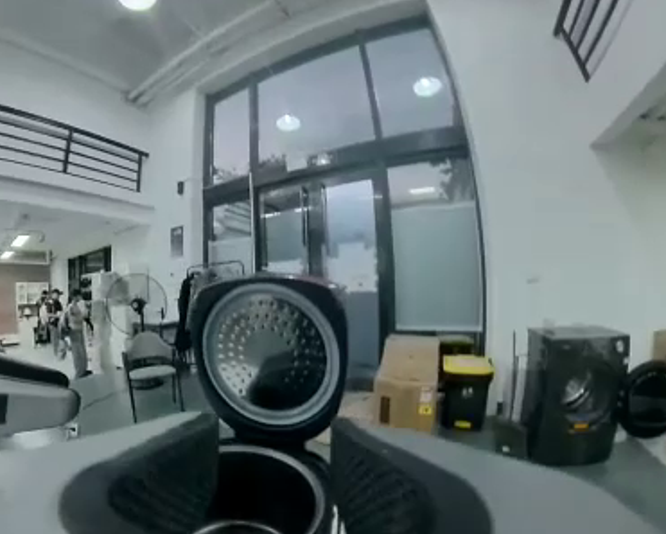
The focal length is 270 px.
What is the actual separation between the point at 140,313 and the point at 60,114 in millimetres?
3212

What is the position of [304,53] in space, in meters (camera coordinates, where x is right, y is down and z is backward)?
(-0.277, -3.015, -3.312)

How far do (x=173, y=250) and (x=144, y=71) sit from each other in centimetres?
321.6

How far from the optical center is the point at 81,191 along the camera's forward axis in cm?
259.4

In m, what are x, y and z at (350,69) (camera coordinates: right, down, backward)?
(0.316, -2.498, -3.107)

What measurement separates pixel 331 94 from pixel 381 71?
0.677 metres

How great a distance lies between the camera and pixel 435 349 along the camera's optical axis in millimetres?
2310

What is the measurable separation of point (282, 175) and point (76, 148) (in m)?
3.128

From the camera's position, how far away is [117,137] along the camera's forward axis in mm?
3341

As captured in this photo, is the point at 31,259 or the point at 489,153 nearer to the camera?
the point at 489,153

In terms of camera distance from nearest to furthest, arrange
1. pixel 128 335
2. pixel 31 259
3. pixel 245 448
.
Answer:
pixel 245 448 < pixel 128 335 < pixel 31 259

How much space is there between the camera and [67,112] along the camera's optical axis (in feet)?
8.159

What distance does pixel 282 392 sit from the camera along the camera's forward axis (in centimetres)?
39.7

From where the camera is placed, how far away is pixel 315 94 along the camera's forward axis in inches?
128.16

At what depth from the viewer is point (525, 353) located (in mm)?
1992

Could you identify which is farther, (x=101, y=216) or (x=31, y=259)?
(x=31, y=259)

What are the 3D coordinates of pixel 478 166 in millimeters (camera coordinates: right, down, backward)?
(1386, -941, -2441)

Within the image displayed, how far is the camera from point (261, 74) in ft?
11.600

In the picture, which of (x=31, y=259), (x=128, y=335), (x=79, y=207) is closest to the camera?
(x=79, y=207)

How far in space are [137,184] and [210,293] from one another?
187.63 inches

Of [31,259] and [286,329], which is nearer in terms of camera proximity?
[286,329]

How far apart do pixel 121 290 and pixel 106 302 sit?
1.477 ft

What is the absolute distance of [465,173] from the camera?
2698 millimetres
